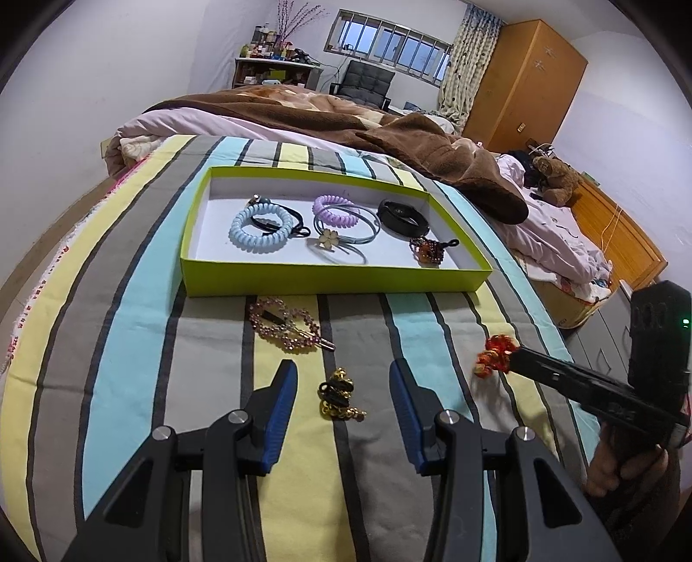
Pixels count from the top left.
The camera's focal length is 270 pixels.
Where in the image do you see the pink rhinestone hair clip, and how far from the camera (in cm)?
(287, 325), 17.1 cm

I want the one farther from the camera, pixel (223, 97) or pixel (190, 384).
pixel (223, 97)

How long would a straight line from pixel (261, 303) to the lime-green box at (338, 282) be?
about 5.6 cm

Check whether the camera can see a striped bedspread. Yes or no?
yes

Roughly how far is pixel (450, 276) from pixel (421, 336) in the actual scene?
about 6.4 cm

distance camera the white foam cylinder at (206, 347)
no white foam cylinder in view

